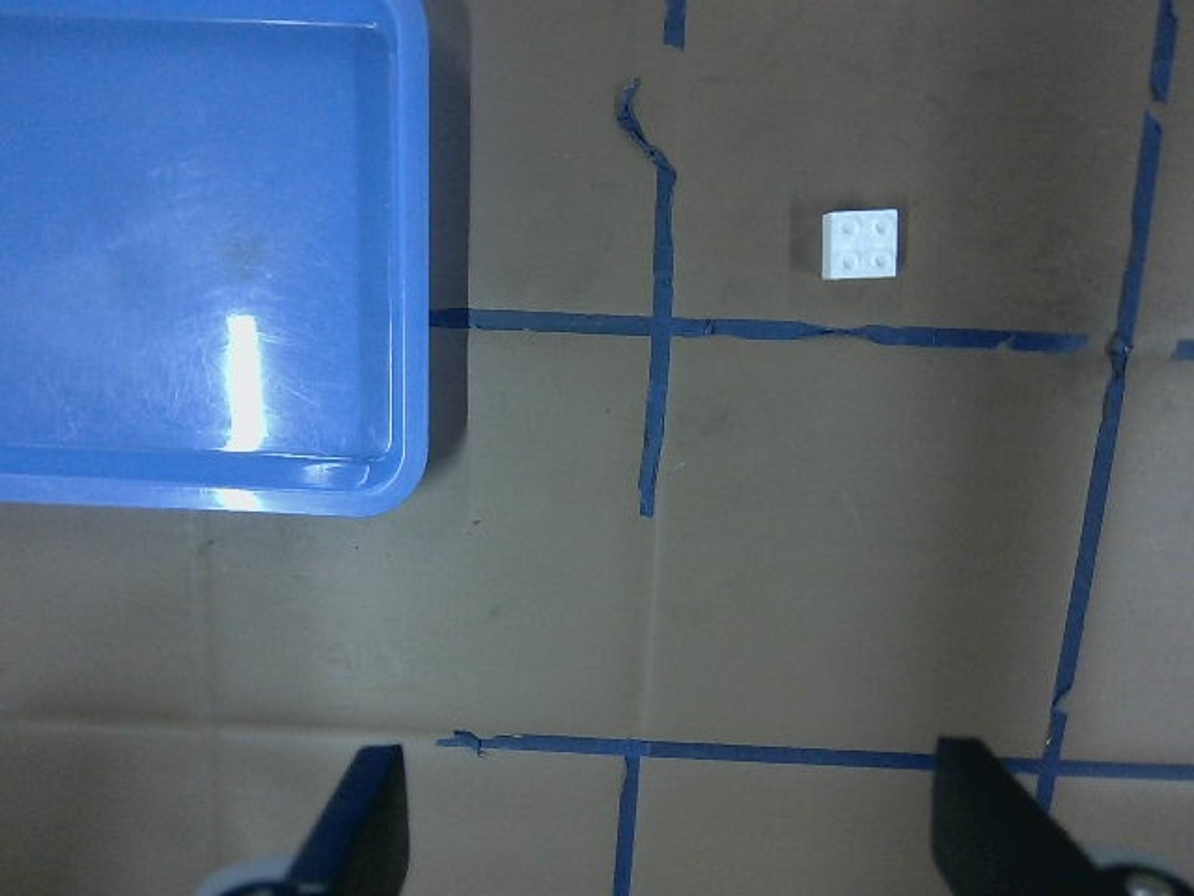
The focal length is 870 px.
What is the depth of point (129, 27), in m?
0.422
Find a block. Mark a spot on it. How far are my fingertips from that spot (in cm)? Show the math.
Where the fingertips would meet: pixel (664, 760), depth ≈ 16.0 cm
Block: pixel (860, 251), depth ≈ 41.9 cm
Forward = object depth - fingertip depth = 41.9 - 16.0 = 25.9 cm
Right of the fingertips ≈ 11.4 cm
Down from the fingertips ≈ -15.3 cm
Total distance = √(forward² + right² + down²) = √(25.9² + 11.4² + (-15.3)²) = 32.2 cm
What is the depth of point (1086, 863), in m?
0.111
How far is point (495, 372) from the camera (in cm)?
45.3
